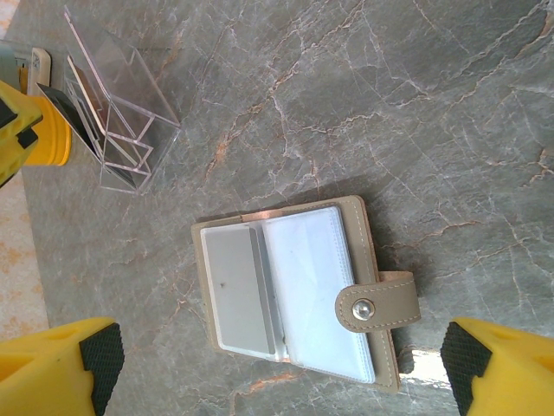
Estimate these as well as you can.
(1) The snap strap — how wide is it in reality? I need it in cm.
Solution: 2.1 cm.
(2) How long is the snap strap at its longest point? I need it in cm.
Solution: 3.8 cm.
(3) i need the depth for the snap strap
I need it in cm.
Solution: 15.1 cm.
